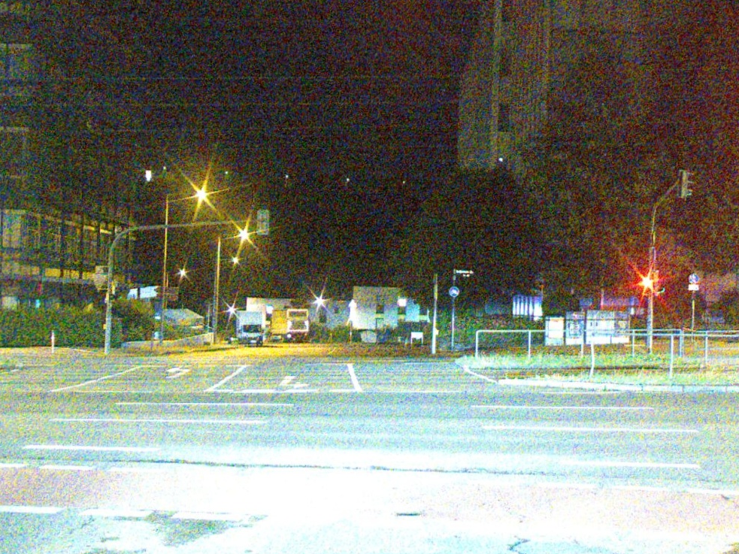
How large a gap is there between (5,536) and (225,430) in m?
7.58

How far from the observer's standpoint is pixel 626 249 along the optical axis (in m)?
55.2

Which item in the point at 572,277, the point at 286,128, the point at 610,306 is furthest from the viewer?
the point at 610,306

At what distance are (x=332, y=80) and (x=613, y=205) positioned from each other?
25421 millimetres

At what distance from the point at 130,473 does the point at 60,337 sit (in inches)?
1817

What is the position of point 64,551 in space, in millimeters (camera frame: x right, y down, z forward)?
(-1959, 1686, 7870)

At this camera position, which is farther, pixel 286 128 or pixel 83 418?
pixel 286 128

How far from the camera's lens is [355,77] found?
27754mm

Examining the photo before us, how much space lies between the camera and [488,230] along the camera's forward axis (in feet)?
191

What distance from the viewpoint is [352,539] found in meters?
8.46

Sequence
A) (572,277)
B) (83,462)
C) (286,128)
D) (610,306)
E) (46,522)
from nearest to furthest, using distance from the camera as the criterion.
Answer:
(46,522)
(83,462)
(286,128)
(572,277)
(610,306)

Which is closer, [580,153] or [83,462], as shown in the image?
[83,462]

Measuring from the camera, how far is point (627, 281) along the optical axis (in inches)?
2007

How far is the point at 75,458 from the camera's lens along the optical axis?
1278 centimetres

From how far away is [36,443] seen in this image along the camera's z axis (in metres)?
14.4

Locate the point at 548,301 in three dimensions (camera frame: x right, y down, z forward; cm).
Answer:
(914, 120, 6164)

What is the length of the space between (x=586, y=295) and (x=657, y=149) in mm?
9775

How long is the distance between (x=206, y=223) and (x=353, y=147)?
2238 cm

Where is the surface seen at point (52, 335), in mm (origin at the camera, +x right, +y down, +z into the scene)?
(-14452, 2566, 56030)

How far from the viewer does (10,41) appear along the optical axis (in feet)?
195

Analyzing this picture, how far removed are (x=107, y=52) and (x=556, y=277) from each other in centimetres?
3295

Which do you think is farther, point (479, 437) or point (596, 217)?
point (596, 217)

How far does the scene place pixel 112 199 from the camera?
73.6 m
